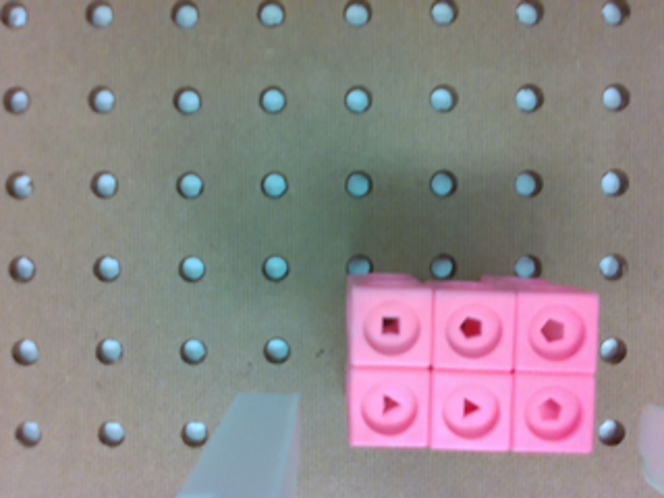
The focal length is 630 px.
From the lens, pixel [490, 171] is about 19 centimetres away.
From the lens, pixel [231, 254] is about 19 centimetres away.
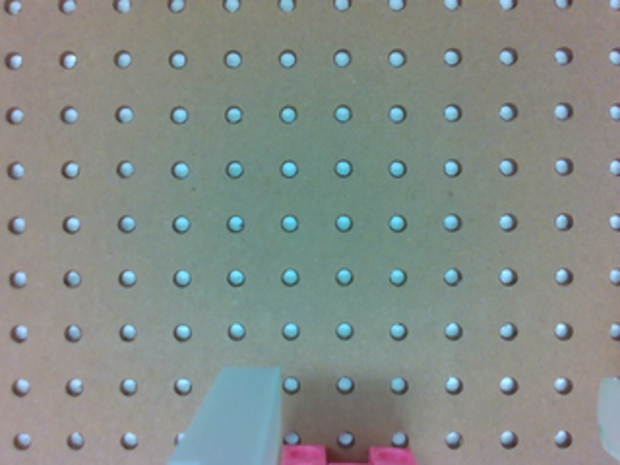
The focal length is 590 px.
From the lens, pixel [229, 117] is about 28 centimetres away.
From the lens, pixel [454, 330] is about 28 centimetres away.
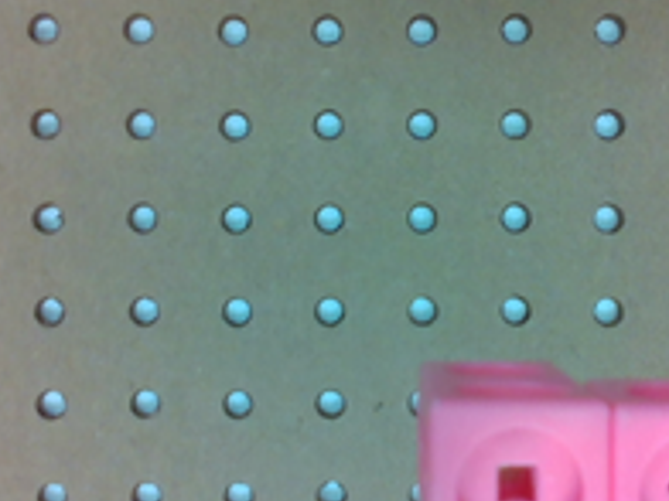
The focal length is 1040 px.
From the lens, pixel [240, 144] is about 29 centimetres away.
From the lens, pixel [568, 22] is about 28 centimetres away.
